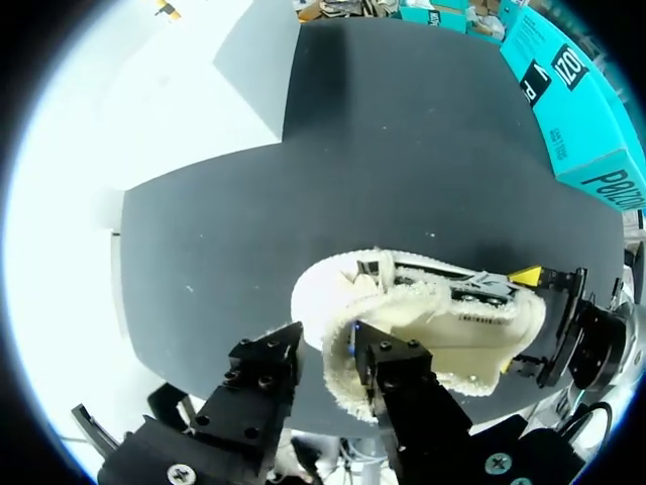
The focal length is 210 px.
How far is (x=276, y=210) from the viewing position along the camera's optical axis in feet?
0.728

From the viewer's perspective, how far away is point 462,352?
0.159 m

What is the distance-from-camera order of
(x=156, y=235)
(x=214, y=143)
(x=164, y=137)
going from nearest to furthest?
(x=164, y=137), (x=214, y=143), (x=156, y=235)

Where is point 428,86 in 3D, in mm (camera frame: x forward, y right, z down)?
(193, 128, -208)

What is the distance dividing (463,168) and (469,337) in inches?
7.03

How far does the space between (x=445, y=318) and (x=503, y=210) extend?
0.141 metres

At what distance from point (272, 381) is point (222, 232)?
0.209 m

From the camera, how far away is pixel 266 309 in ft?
0.733

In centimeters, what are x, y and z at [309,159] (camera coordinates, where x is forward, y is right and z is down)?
(21.7, -2.1, -9.6)

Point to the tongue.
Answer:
[348, 340]

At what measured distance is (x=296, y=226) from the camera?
218 mm

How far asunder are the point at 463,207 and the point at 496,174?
2.73 inches

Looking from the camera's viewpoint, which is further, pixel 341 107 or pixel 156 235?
pixel 156 235

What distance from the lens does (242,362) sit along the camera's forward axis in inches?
2.84

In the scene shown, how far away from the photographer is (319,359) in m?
0.214

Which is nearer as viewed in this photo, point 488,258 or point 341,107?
point 488,258

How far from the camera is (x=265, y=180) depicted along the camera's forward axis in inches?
8.82

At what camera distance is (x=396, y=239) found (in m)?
0.202
